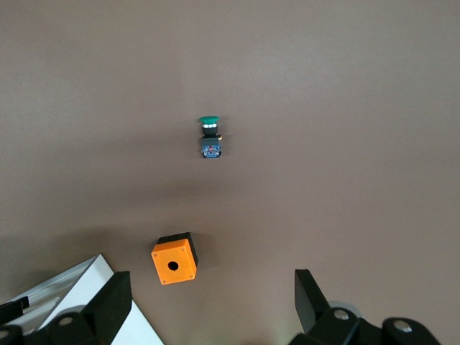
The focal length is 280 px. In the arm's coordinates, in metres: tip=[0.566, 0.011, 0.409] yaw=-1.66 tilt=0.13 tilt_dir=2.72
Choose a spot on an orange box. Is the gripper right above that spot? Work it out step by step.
Orange box: at (172, 260)
Where the gripper would land: (233, 153)
Offset right in the image ≈ -0.122 m
Offset up in the image ≈ -0.209 m
Image right, in the arm's axes = (cos(yaw), sin(yaw)) = (cos(-1.66), sin(-1.66)) = (-0.089, -0.996)
Image up, in the arm's axes = (-sin(yaw), cos(yaw)) = (0.996, -0.089)
Move = offset right × image right + offset up × image up = -0.122 × (-0.089, -0.996) + (-0.209) × (0.996, -0.089) = (-0.197, 0.140) m
Goal = tip + move = (0.566, 0.011) + (-0.197, 0.140) = (0.369, 0.151) m
Distance to move = √((-0.197)² + 0.140²) = 0.242 m
Lined up (within 0.02 m)? 0.242 ≥ 0.02, so no
